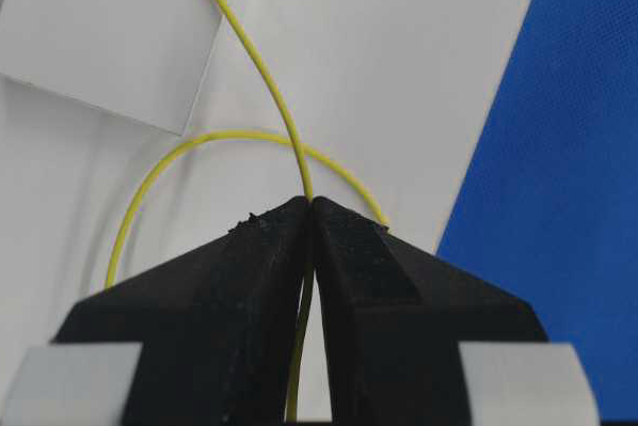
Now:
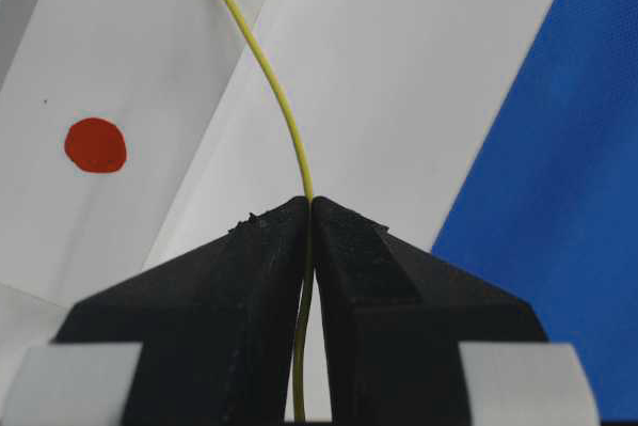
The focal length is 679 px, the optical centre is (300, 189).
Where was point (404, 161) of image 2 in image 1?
out of view
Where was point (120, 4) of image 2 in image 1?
out of view
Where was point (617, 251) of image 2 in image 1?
out of view
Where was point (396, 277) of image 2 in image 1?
on the gripper
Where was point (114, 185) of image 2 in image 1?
out of view
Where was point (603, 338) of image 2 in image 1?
out of view
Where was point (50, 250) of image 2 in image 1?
[107, 52]
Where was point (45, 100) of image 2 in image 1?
out of view
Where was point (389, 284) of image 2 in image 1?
on the gripper
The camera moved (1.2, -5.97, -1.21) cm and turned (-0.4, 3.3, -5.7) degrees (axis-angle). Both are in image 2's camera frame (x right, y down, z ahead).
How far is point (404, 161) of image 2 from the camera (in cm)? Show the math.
Match in image 1: out of view, so can't triangulate
Depth by eye ≈ 23.4 cm
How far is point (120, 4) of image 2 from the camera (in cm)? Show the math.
Match in image 1: out of view, so can't triangulate
Depth by eye ≈ 17.3 cm
